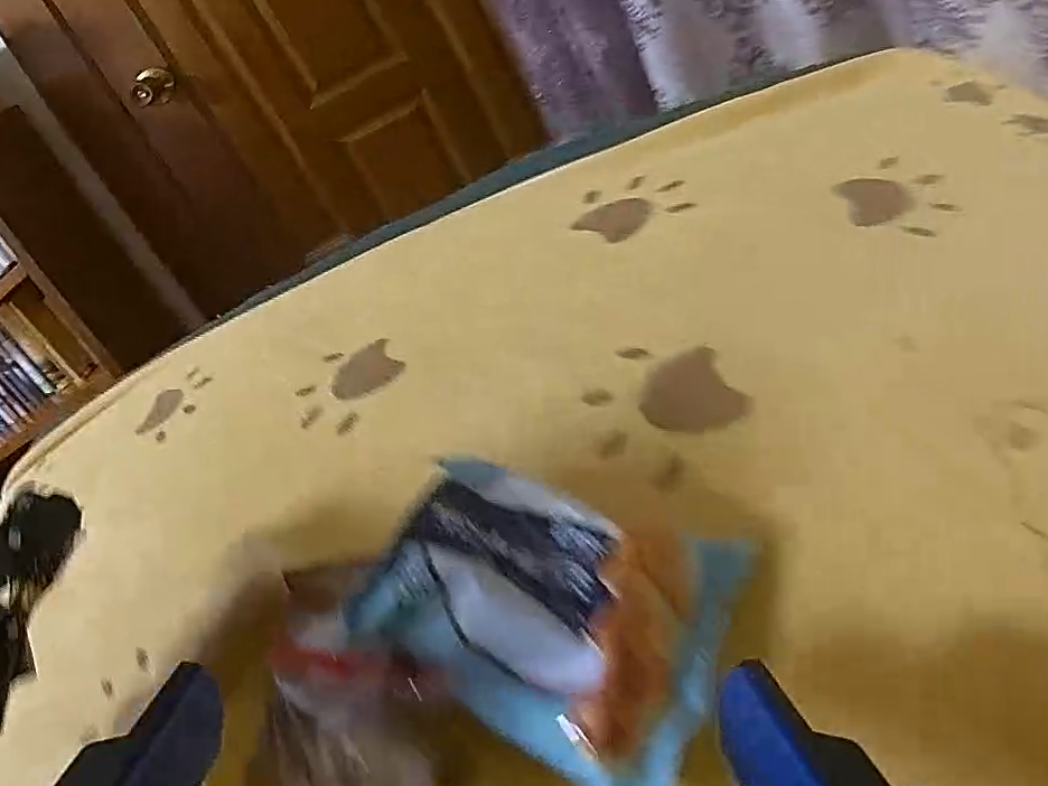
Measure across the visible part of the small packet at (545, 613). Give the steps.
Physical size ≈ 6.1 cm
Edge pixels: (498, 733), (587, 507)
Apparent size = sqrt((587 - 498)^2 + (733 - 507)^2) = 243 px
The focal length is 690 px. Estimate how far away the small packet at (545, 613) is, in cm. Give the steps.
Depth = focal length * physical size / apparent size = 690 * 6.1 / 243 = 17.3 cm
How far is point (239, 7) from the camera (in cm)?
89.9
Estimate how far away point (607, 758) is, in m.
0.143
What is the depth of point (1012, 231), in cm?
20.2
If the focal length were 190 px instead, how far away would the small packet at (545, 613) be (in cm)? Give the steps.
Depth = focal length * physical size / apparent size = 190 * 6.1 / 243 = 4.8 cm
